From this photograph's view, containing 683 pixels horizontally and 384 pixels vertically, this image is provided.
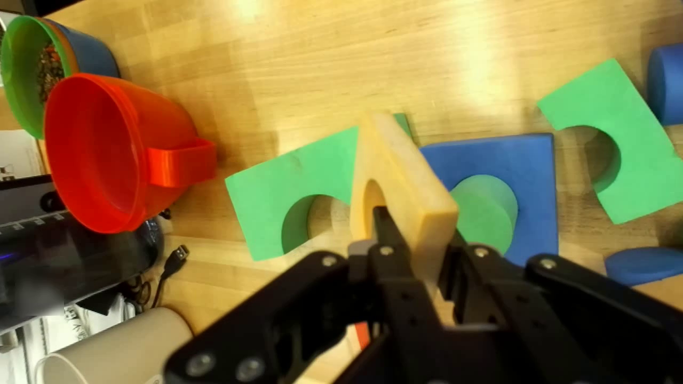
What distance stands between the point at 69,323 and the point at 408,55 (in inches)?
20.61

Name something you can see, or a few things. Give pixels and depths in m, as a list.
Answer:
- green cylinder [482, 213]: 0.191 m
- green arch block [298, 175]: 0.286 m
- stacking stand [536, 200]: 0.213 m

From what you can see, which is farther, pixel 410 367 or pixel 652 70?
pixel 652 70

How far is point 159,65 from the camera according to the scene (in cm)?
38.5

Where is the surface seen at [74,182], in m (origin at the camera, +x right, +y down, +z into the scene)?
(-0.260, -0.009, 0.380)

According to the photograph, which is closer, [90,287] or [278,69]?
[278,69]

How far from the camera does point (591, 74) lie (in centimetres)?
18.9

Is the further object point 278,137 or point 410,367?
point 278,137

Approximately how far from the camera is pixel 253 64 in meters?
0.331

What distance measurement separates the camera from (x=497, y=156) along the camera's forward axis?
220mm

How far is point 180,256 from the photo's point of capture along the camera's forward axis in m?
0.421

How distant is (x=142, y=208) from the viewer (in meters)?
0.322

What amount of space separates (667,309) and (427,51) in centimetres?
20.5

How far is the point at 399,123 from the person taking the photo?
0.871 feet

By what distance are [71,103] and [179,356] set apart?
374 millimetres

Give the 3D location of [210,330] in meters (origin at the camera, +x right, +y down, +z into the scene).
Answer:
(-0.030, 0.032, 0.090)

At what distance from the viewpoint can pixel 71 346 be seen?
14.56 inches

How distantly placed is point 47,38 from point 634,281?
548 millimetres
